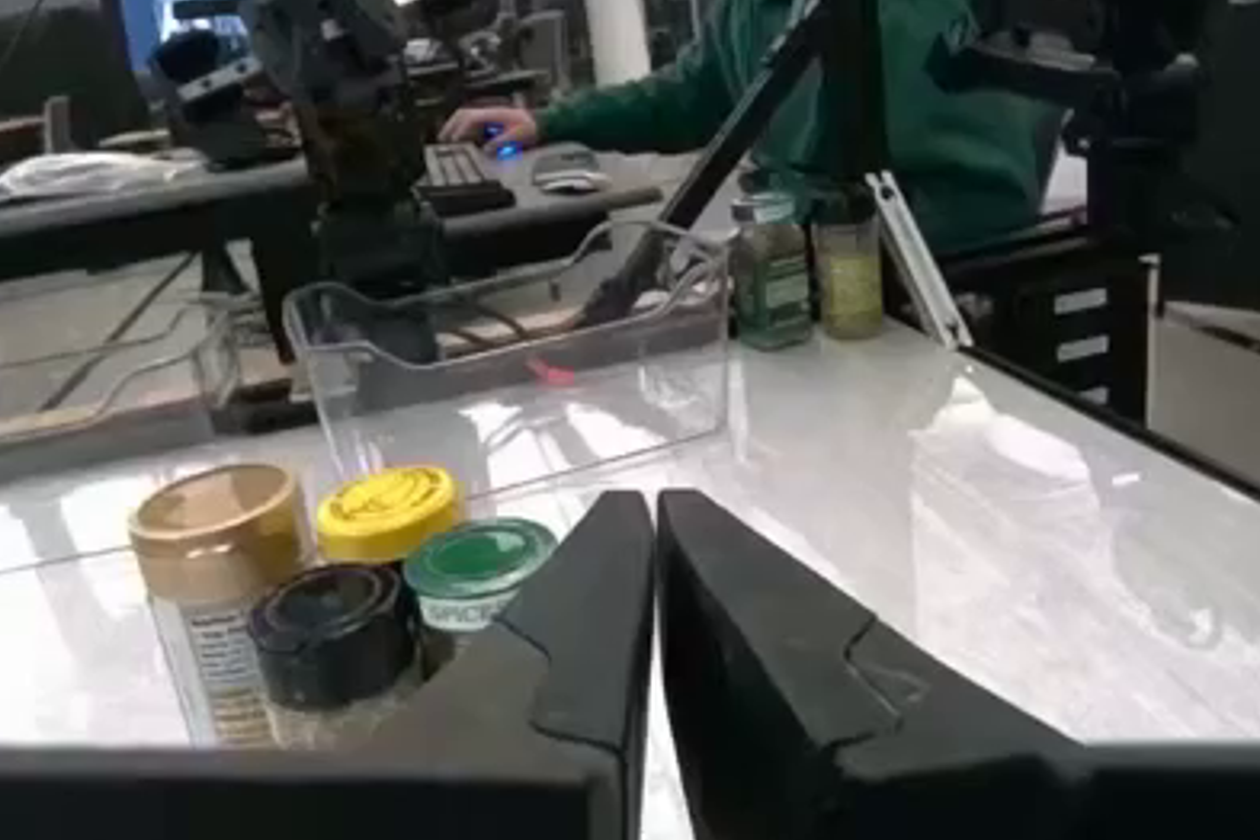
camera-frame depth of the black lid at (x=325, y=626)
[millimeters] 281 mm
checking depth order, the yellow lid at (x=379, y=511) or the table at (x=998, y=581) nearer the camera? the yellow lid
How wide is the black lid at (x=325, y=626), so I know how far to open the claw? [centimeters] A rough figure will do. 4 cm
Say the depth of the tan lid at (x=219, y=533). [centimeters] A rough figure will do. 33 cm
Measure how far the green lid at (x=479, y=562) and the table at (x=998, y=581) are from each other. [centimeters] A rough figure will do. 26 cm
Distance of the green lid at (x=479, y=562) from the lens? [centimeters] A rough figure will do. 30 cm
